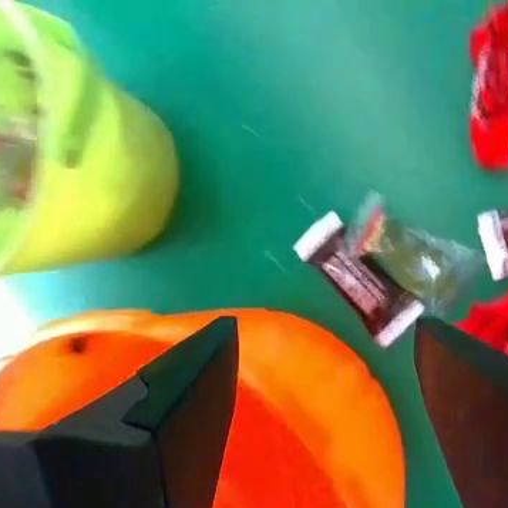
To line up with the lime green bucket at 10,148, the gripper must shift left.
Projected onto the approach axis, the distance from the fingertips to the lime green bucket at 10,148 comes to 17.1 cm.
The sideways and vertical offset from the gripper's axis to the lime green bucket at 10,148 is 17.1 cm left and 2.6 cm up.
